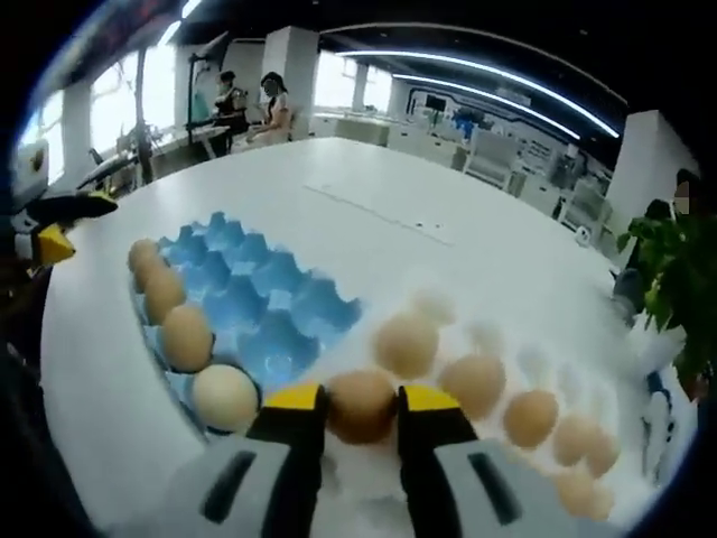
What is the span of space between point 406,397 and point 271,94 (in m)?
2.411

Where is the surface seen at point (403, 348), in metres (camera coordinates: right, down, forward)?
(0.025, 0.042, 0.135)

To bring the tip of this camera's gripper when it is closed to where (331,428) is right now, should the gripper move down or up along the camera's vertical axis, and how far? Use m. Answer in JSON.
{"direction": "down", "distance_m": 0.021}

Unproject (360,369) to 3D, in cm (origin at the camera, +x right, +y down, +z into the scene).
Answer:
(-0.1, 5.5, 13.3)

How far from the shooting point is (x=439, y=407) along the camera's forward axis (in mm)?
82

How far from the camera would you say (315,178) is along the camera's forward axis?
46.5cm

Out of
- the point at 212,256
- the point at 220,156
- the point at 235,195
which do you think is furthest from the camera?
the point at 220,156

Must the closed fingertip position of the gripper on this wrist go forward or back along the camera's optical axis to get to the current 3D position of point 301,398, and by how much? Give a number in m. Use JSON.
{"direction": "back", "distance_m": 0.040}

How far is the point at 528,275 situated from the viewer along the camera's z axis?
30.1cm

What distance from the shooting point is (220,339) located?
125 millimetres

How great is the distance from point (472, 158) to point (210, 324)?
247.2 cm

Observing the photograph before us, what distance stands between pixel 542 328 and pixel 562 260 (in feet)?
0.945

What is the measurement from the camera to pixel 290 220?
1.046ft

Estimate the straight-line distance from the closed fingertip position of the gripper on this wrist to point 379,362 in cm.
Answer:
1.0

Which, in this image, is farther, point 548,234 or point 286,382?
point 548,234

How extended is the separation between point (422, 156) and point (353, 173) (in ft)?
6.869

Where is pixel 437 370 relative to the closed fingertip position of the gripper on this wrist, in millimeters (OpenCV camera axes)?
(35, 2, 4)

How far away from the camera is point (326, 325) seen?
164mm

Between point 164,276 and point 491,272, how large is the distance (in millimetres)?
362

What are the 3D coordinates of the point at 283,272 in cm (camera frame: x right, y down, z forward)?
(-6.9, -0.4, 20.1)

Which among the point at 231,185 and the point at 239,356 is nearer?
the point at 239,356

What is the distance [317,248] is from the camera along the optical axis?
274 millimetres

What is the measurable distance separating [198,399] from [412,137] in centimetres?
267.6

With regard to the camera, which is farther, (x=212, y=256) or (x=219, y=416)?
(x=212, y=256)

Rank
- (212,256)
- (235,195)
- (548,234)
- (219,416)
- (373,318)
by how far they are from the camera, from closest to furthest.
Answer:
(219,416) → (373,318) → (212,256) → (235,195) → (548,234)

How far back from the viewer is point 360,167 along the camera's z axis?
57.2 cm

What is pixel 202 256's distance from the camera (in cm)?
20.1
